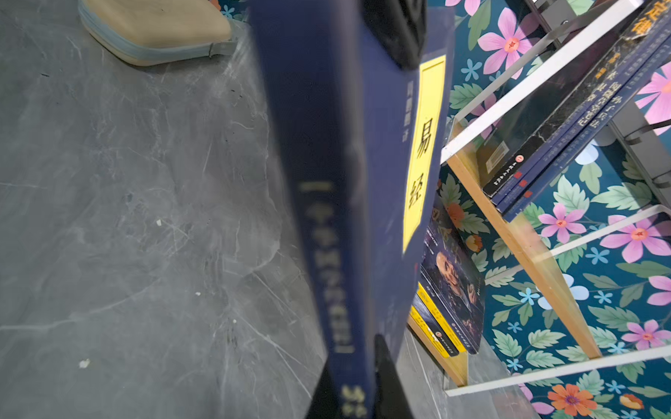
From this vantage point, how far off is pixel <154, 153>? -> 27.0 cm or so.
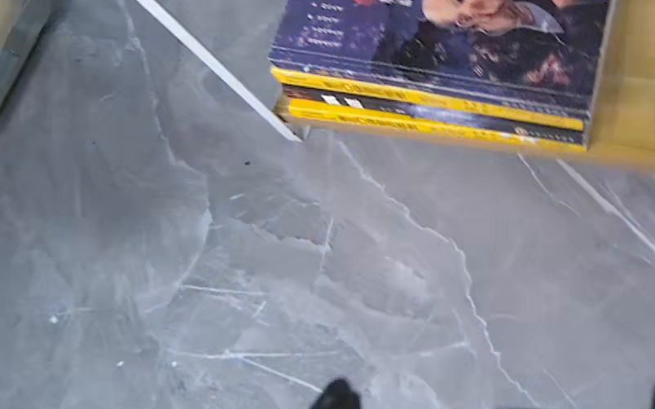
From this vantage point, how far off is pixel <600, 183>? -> 33.6 cm or so.
